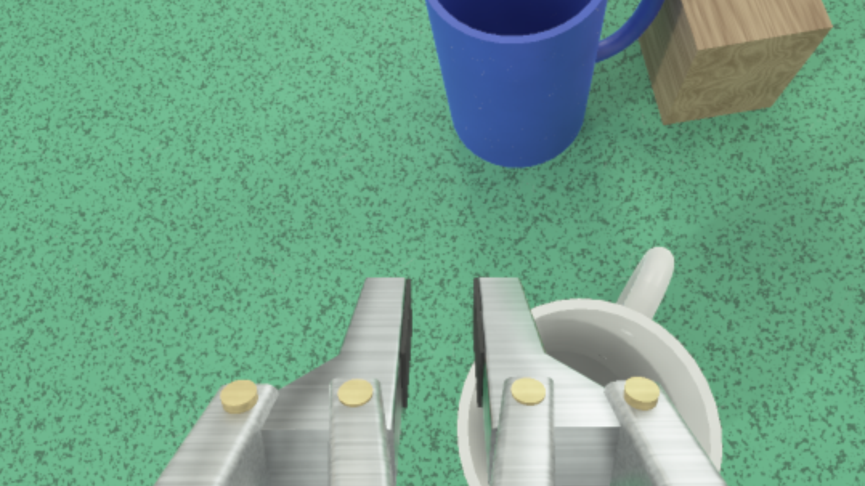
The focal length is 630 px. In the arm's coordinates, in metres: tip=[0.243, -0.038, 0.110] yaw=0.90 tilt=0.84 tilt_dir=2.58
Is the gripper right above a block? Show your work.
Block: pixel (732, 20)
Going straight down, the gripper lands at: (491, 380)
Error right in the picture ≈ 0.109 m
Error up in the picture ≈ 0.141 m
Picture right, in the arm's axes = (cos(yaw), sin(yaw)) = (cos(0.90), sin(0.90)) = (0.622, 0.783)
Picture up, in the arm's axes = (-sin(yaw), cos(yaw)) = (-0.783, 0.622)
Move = error right × picture right + error up × picture up = 0.109 × (0.622, 0.783) + 0.141 × (-0.783, 0.622) = (-0.043, 0.173) m
Goal = tip + move = (0.243, -0.038) + (-0.043, 0.173) = (0.200, 0.135) m
Distance to move = √((-0.043)² + 0.173²) = 0.178 m
Lined up (within 0.02 m)? 0.178 ≥ 0.02, so no
